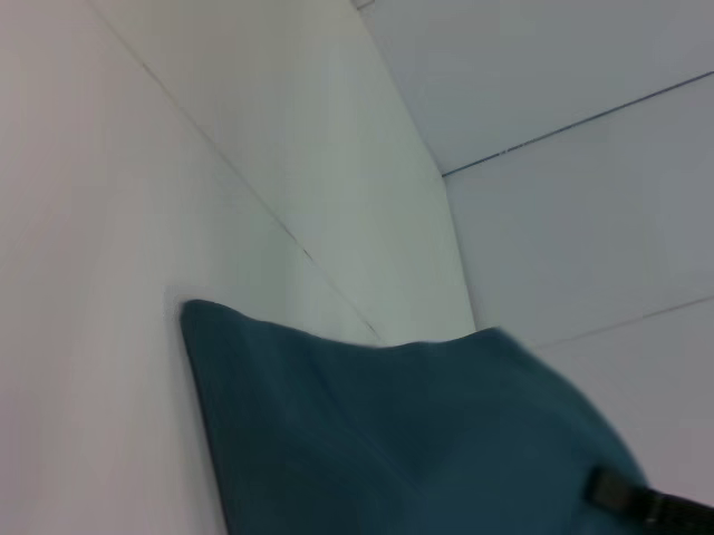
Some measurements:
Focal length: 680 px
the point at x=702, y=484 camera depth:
797 mm
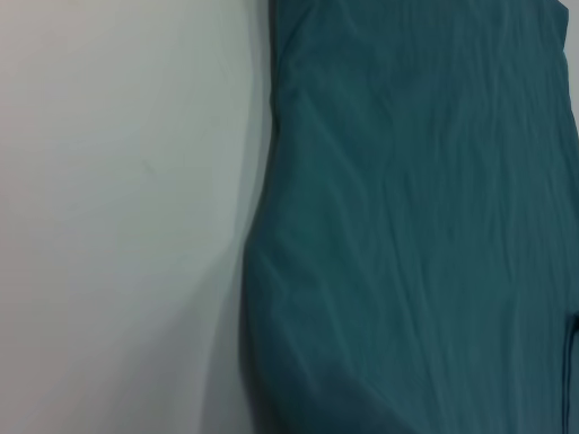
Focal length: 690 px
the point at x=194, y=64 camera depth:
212 mm
